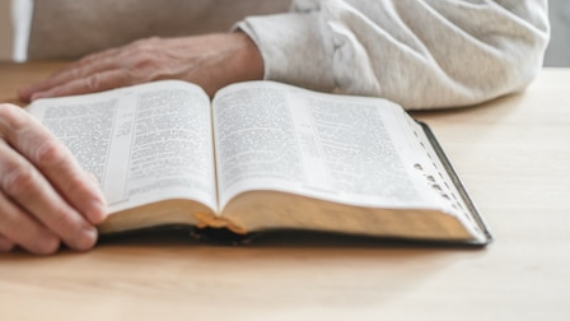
The surface at (97,125) lies at roughly 876 millimeters from the camera.
Going straight from the book page at pixel (316,145) to the open book at pixel (264,161) covers 50 millimeters.
A string stretched from the surface at (97,125) to the surface at (4,208) would measure 133 millimeters.
The distance from the camera to the open book at pixel (264,161) is 789 millimeters.
distance from the surface at (472,247) to the surface at (264,172) is roughly 120 millimeters
The book page at pixel (316,145) is at a depth of 827 millimeters.
